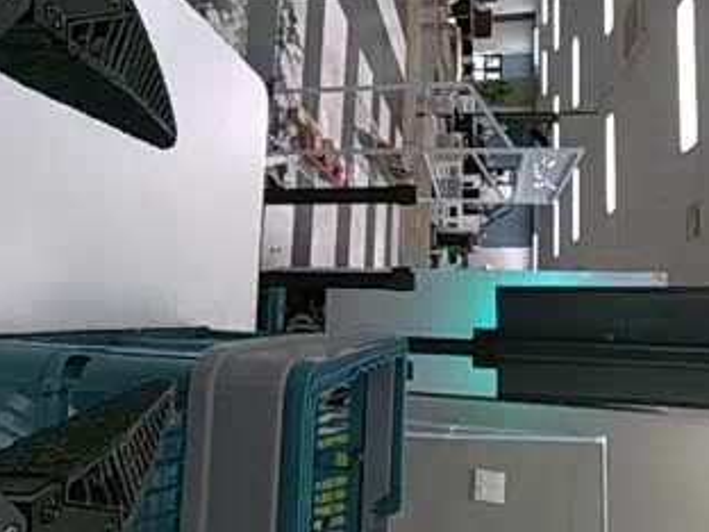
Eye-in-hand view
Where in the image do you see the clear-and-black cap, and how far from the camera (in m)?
I don't see the clear-and-black cap anywhere in the frame.
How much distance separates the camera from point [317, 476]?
0.5 m
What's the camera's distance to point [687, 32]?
3.9 m
